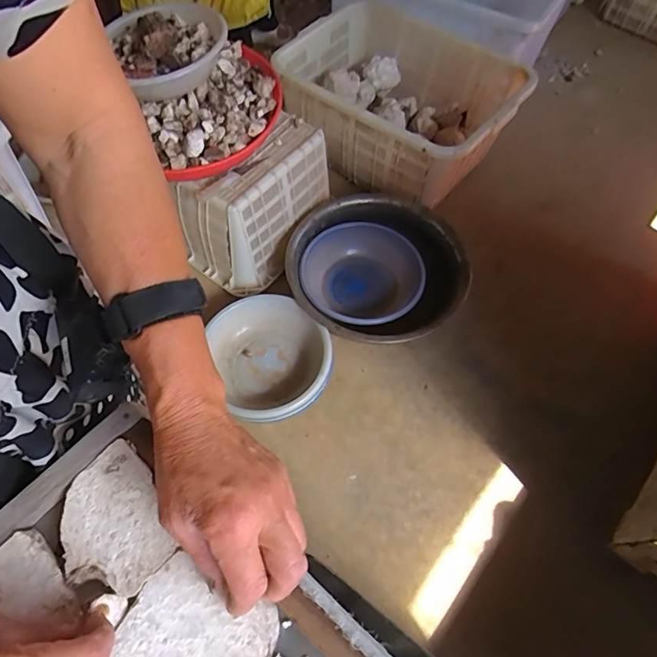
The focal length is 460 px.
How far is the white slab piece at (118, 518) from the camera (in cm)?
32.0
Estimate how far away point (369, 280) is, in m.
1.17
